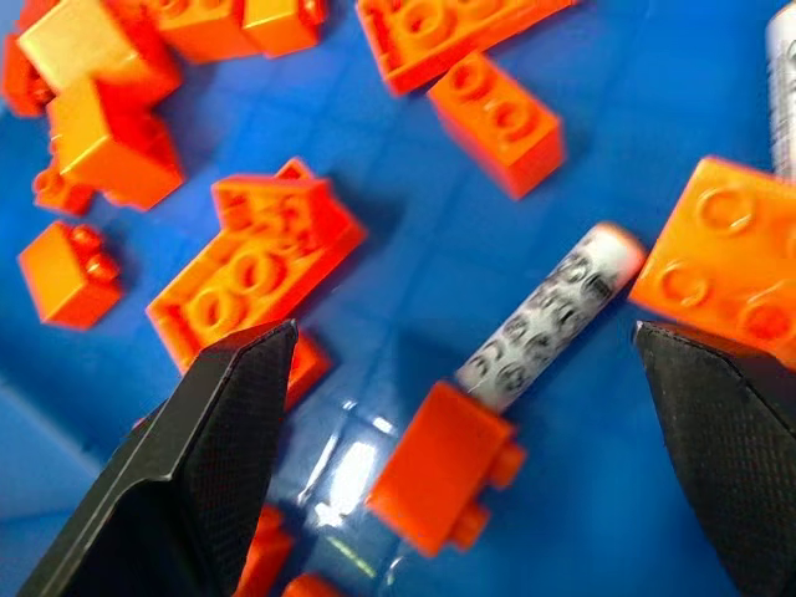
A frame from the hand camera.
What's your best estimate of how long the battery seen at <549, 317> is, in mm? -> I make the battery seen at <549, 317> about 50 mm.
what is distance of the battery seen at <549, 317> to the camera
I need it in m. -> The depth is 0.107 m.
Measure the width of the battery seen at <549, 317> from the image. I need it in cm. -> The battery seen at <549, 317>: about 1.4 cm.
